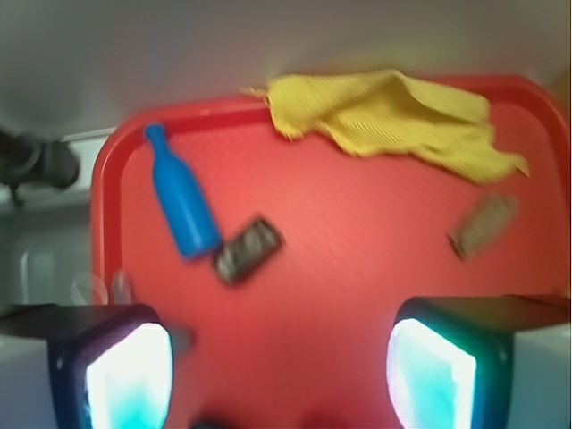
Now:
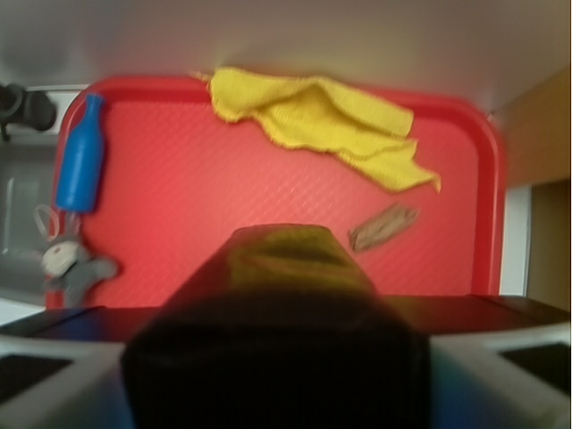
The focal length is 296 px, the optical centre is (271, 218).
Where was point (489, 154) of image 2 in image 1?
[557, 127]
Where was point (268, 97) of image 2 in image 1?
[338, 101]
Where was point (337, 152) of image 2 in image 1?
[417, 151]
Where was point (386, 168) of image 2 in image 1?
[472, 158]
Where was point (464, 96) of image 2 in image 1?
[523, 73]
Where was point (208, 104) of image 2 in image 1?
[261, 124]
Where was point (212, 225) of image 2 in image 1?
[294, 260]
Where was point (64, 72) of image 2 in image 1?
[87, 115]
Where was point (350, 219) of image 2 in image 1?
[446, 221]
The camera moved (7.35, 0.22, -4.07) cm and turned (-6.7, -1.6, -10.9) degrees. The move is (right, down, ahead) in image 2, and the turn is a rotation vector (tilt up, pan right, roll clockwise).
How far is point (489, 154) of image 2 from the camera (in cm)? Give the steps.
Same point in image 1: (557, 127)
Lens distortion: too large to triangulate
Depth by eye ≈ 25.8 cm
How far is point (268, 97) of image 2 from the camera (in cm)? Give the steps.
Same point in image 1: (338, 101)
Lens distortion: small
With the camera's turn undone = (338, 101) rotated by (6.7, 1.6, 10.9) degrees = (376, 75)
Disparity in x = 376 - 268 = 108 px
Pixels from centre = 376 - 271 = 105 px
Depth = (focal length · move right - pixels from centre · move ahead) / disparity = (296 · 7.35 - 105 · (-4.07)) / 108 = (2175.6 - (-427.35)) / 108 = 2602.95 / 108 = 24.1 cm
